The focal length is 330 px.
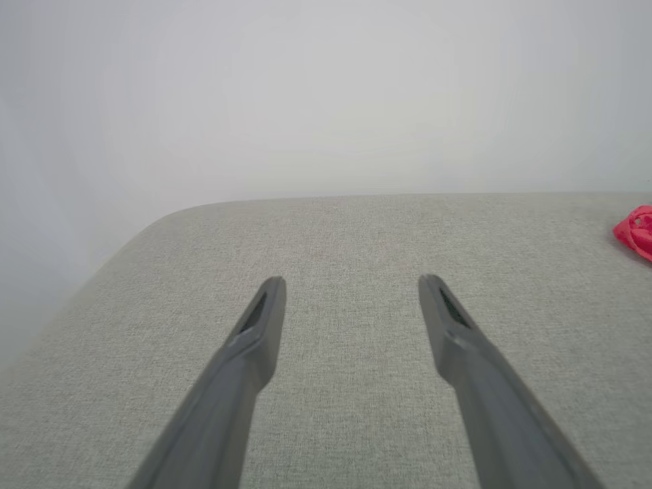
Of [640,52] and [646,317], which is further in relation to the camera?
[640,52]

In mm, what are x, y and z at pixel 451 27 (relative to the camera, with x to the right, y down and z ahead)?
(172, -301, 441)

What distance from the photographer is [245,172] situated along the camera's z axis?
0.612 metres

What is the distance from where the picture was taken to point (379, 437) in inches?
7.68

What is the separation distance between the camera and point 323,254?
1.121 feet

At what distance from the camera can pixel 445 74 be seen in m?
0.477

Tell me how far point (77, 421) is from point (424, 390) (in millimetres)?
227

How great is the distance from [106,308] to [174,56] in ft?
1.294

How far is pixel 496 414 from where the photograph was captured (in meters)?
0.062

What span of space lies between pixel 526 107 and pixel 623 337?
1.330 feet

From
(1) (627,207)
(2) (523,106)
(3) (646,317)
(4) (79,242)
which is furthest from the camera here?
(4) (79,242)

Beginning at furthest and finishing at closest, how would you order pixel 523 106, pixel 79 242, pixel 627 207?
pixel 79 242, pixel 523 106, pixel 627 207

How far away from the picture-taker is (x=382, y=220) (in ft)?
1.274

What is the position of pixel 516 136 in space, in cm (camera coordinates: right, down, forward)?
(30.8, -17.5, 51.8)

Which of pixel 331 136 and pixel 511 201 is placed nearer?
pixel 511 201

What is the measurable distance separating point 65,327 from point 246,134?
376 millimetres

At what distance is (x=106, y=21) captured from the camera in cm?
50.0

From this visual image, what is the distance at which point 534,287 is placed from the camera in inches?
10.37

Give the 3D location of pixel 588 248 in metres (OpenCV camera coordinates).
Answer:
(0.246, 0.004, 0.295)

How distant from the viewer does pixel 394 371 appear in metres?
0.222

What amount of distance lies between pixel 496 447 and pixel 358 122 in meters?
0.530

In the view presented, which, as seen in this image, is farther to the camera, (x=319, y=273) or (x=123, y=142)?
(x=123, y=142)

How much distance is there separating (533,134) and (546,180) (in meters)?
0.090
